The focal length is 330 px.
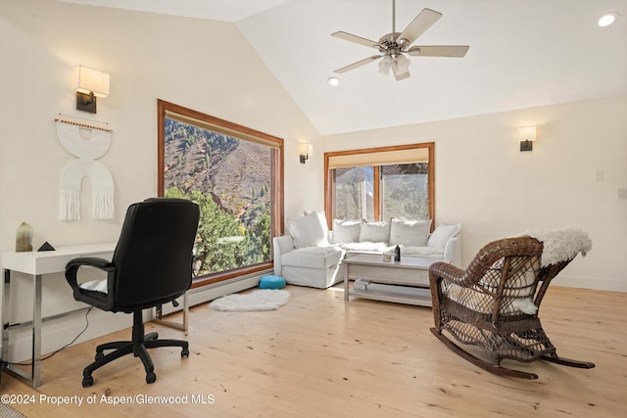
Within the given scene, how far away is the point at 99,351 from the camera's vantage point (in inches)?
84.5

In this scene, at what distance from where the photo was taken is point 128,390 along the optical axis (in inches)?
75.4

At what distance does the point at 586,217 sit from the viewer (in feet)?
14.1

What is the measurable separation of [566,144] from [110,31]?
5412 mm

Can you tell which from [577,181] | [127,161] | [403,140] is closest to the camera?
[127,161]

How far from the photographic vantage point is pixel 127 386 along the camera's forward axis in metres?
1.96

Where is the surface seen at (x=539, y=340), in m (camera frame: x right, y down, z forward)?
(1.47, 0.86, 2.14)

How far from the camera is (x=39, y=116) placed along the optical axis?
7.82 feet

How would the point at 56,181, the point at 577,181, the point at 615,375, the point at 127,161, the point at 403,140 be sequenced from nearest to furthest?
the point at 615,375 → the point at 56,181 → the point at 127,161 → the point at 577,181 → the point at 403,140

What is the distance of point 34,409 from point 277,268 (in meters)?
3.06

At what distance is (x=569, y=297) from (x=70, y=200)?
5207mm

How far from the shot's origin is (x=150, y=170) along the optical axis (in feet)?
10.3

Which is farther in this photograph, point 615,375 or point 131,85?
point 131,85

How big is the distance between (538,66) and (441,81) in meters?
1.10

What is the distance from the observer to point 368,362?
2.23m

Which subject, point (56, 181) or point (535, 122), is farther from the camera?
point (535, 122)

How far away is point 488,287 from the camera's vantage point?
211 centimetres

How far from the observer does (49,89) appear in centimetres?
244

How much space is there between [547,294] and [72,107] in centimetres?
529

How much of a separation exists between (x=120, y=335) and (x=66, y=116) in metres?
1.82

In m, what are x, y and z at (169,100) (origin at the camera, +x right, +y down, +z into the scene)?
(-1.46, -1.11, 3.34)

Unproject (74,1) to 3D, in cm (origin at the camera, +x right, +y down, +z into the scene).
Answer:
(-186, -162, 256)

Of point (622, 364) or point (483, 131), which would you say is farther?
point (483, 131)
